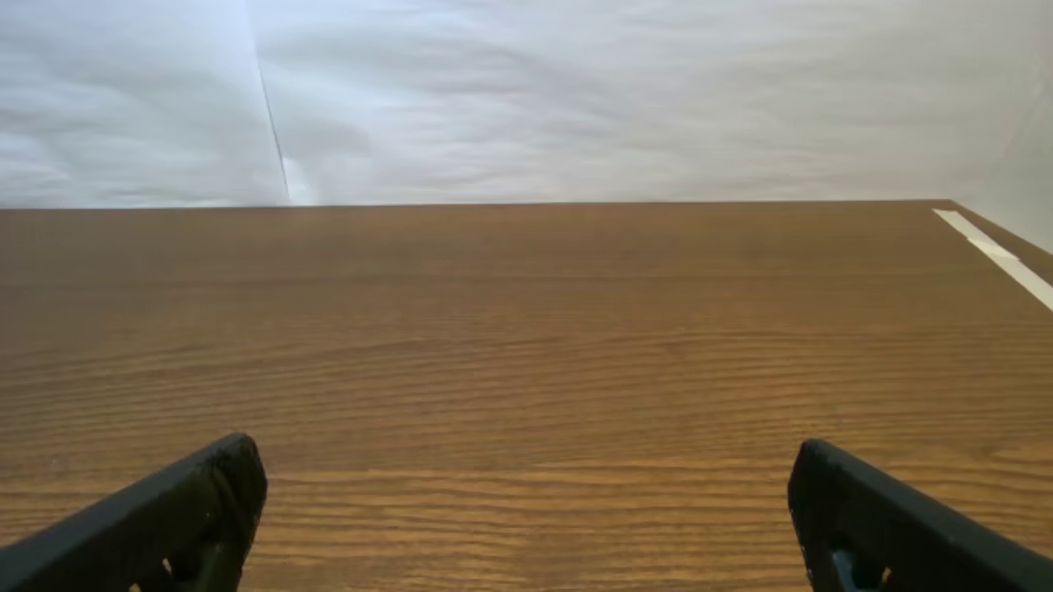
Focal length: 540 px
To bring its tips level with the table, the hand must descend 17.2 cm.
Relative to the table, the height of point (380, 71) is 14.5 cm.
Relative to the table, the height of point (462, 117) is 9.9 cm.
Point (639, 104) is 11.2 cm above the table.
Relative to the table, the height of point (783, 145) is 6.7 cm.
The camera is 25.2 cm above the table.
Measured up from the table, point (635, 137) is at 7.7 cm.
